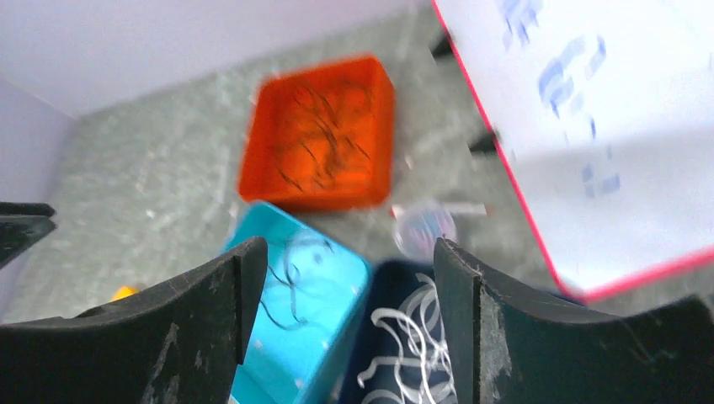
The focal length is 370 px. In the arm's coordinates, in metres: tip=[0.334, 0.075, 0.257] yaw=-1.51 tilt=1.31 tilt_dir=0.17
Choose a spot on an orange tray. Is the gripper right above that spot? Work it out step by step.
Orange tray: pixel (321, 135)
Spot straight below the gripper: (454, 313)
Gap right in the image ≈ -0.158 m
Gap up in the image ≈ 0.244 m
Image right, in the arm's axes = (cos(yaw), sin(yaw)) = (cos(-1.51), sin(-1.51)) = (0.061, -0.998)
Image up, in the arm's axes = (-sin(yaw), cos(yaw)) = (0.998, 0.061)
Move = gap right × image right + gap up × image up = -0.158 × (0.061, -0.998) + 0.244 × (0.998, 0.061) = (0.234, 0.173) m
Goal = tip + move = (0.334, 0.075) + (0.234, 0.173) = (0.568, 0.248) m
Distance to move = √(0.234² + 0.173²) = 0.291 m
Lined up (within 0.02 m)? 0.291 ≥ 0.02, so no
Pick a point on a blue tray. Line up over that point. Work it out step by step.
Blue tray: pixel (289, 374)
Spot straight below the gripper: (454, 313)
Gap right in the image ≈ -0.187 m
Gap up in the image ≈ -0.057 m
Image right, in the arm's axes = (cos(yaw), sin(yaw)) = (cos(-1.51), sin(-1.51)) = (0.061, -0.998)
Image up, in the arm's axes = (-sin(yaw), cos(yaw)) = (0.998, 0.061)
Move = gap right × image right + gap up × image up = -0.187 × (0.061, -0.998) + (-0.057) × (0.998, 0.061) = (-0.068, 0.183) m
Goal = tip + move = (0.334, 0.075) + (-0.068, 0.183) = (0.266, 0.258) m
Distance to move = √((-0.068)² + 0.183²) = 0.195 m
Lined up to begin with (within 0.02 m)? 0.195 ≥ 0.02, so no
